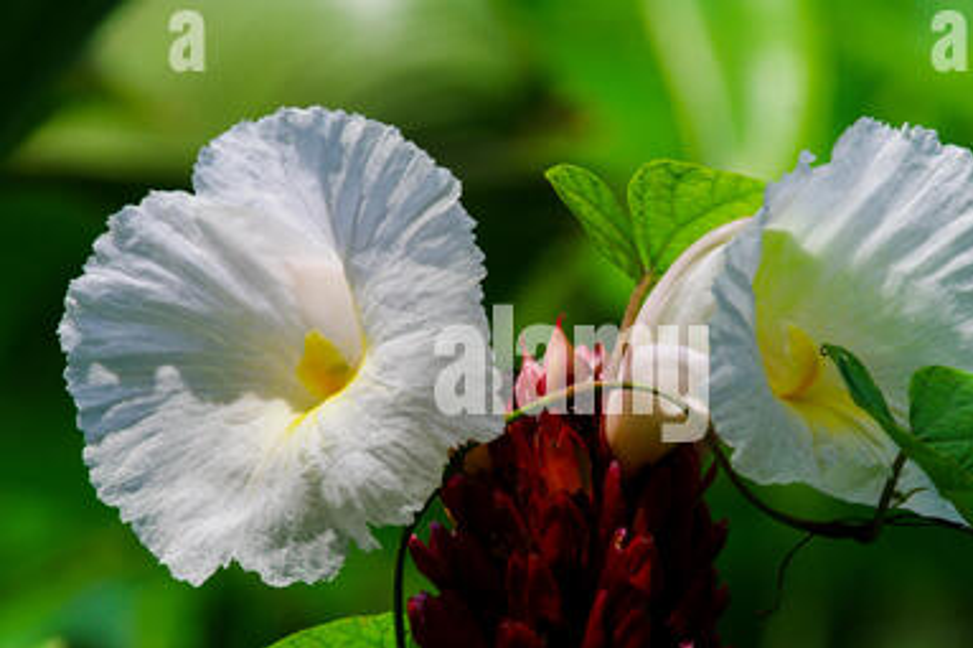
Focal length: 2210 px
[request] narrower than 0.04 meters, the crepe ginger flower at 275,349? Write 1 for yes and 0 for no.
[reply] 0
